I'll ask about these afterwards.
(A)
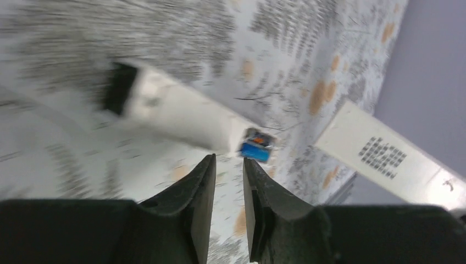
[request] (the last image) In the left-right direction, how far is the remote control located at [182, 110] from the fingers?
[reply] 2.6 cm left, more or less.
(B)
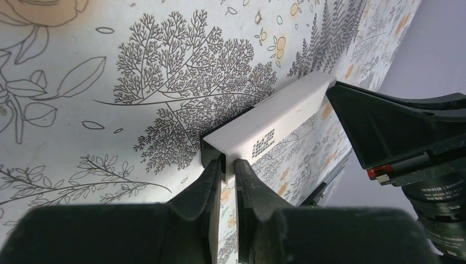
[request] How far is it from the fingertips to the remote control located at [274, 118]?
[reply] I estimate 4.6 cm.
